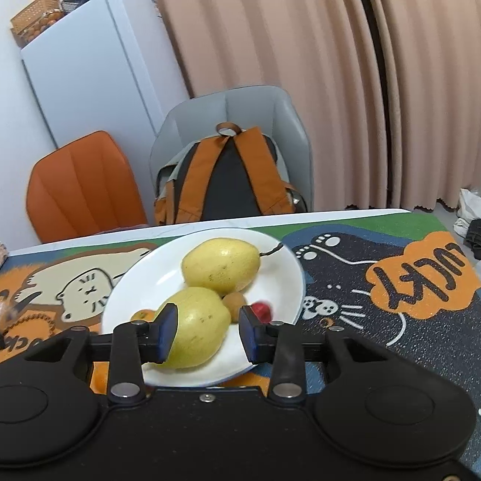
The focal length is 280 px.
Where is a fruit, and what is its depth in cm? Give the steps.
Location: (222, 264)
Opposite edges: (186, 254), (255, 275)
Span in pixels = sqrt((255 - 186)^2 + (275 - 254)^2) = 72 px
True span ≈ 7.2 cm
Distance = focal length * true span / span in pixels = 280 * 7.2 / 72 = 28.0 cm
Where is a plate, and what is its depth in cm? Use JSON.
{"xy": [157, 276], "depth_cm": 32.4}
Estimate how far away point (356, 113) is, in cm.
110.5
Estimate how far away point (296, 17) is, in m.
0.899
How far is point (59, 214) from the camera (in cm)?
99.9
